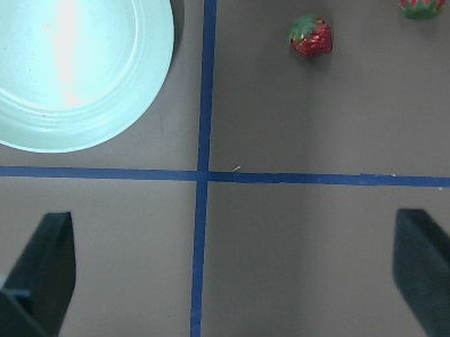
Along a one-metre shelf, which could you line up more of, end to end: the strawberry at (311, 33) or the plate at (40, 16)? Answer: the strawberry
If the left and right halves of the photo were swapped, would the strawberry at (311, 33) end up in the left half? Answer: yes
